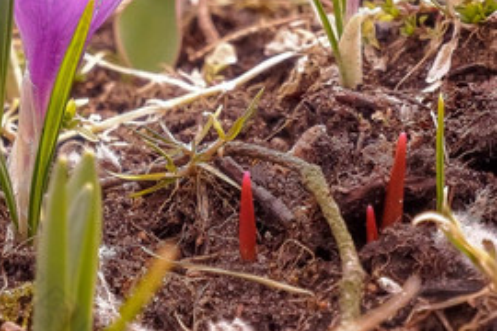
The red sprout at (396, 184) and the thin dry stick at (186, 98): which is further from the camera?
thin dry stick
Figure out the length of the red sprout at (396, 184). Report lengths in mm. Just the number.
21
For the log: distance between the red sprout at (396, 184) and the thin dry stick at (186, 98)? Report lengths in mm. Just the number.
84
